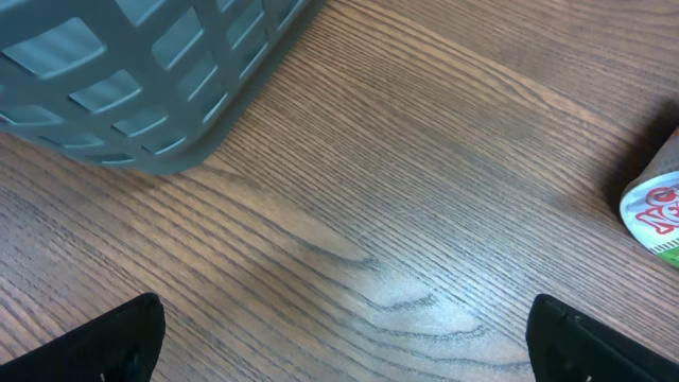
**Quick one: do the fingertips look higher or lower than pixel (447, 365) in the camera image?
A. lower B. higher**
B.

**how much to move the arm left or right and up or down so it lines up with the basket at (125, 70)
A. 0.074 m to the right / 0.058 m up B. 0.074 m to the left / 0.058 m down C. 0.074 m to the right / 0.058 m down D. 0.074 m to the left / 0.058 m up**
D.

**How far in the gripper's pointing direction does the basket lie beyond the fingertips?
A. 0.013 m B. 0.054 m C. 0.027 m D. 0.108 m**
B.

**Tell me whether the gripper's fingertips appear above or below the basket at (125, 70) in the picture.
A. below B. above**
A.

